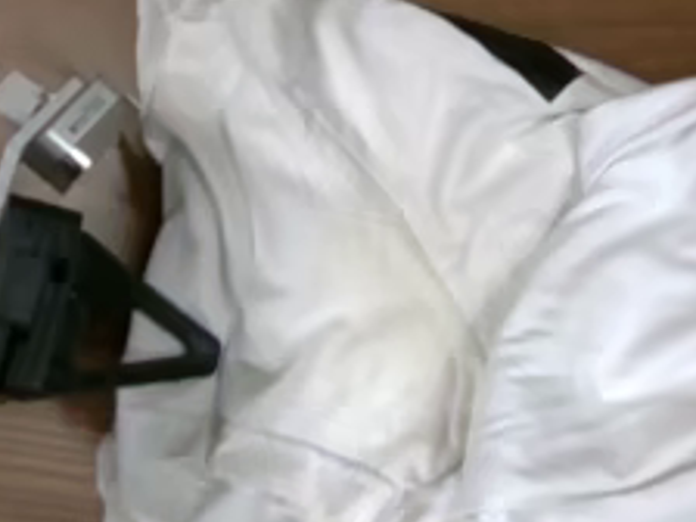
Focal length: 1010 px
- At what distance from the camera does the surface at x=268, y=501 appear? Tell me briefly.
- Somewhere near 401 mm.
- Let me know the depth of the surface at x=302, y=470. Answer in a sentence.
- That's 401 mm.
- Estimate how far from the lens the surface at x=532, y=274 is. Answer in a sentence.
- That's 366 mm.
- Are the camera and the surface at x=430, y=32 separated by more than 660 mm?
- No
